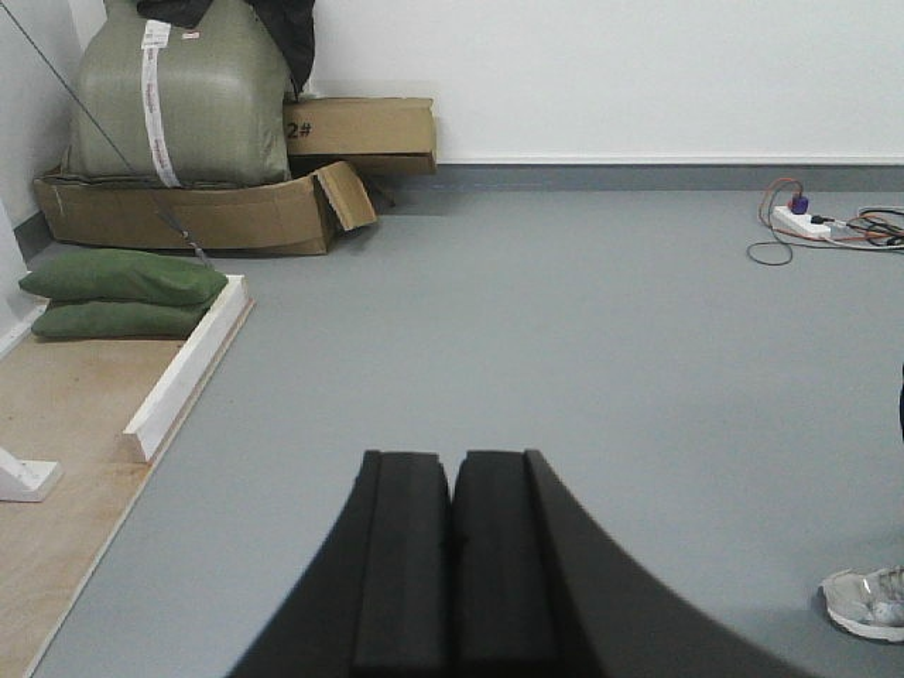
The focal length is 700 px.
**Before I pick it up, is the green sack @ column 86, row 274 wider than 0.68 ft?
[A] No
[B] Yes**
A

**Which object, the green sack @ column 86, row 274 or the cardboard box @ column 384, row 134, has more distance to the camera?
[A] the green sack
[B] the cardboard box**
B

